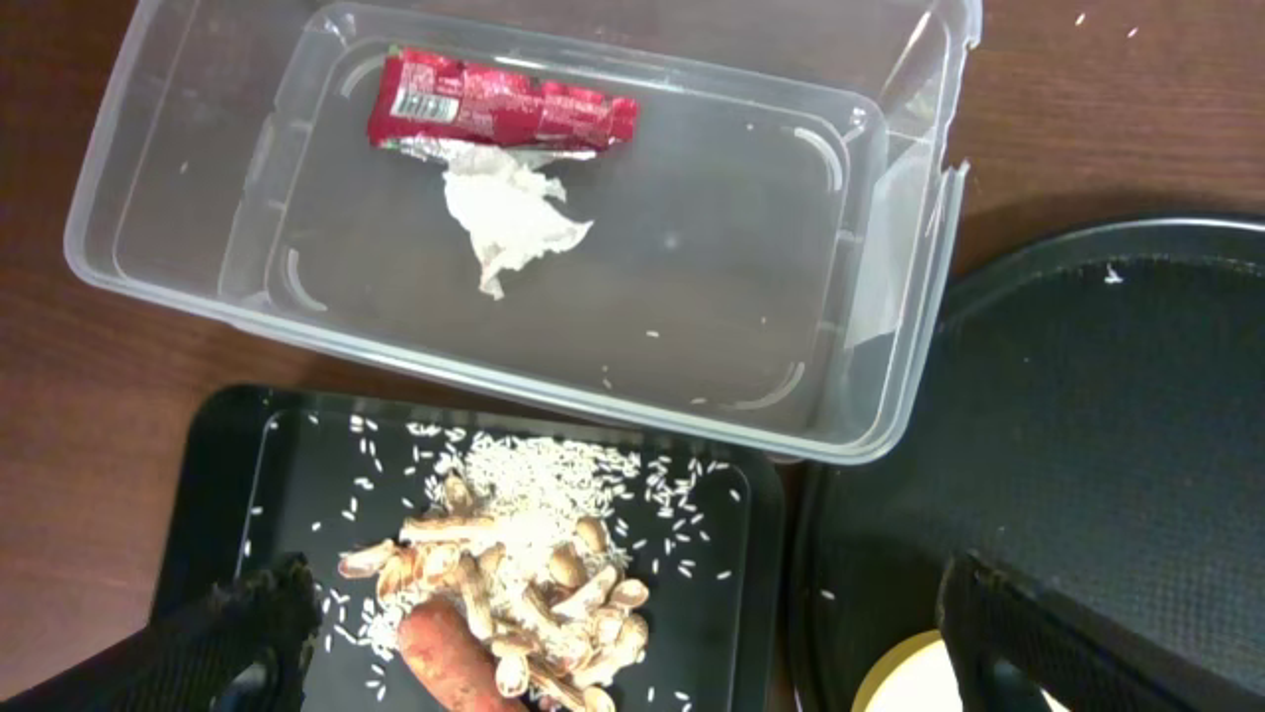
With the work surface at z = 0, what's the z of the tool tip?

Approximately 0.222 m

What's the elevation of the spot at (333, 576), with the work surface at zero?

Approximately 0.000 m

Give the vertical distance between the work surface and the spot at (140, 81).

Approximately 0.097 m

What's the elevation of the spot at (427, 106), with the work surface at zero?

Approximately 0.017 m

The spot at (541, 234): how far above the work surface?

Approximately 0.038 m

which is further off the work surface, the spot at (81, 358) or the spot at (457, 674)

The spot at (457, 674)

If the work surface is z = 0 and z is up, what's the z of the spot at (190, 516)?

Approximately 0.036 m

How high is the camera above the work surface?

Approximately 0.321 m

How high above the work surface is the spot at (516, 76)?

Approximately 0.016 m

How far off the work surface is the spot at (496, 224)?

Approximately 0.040 m

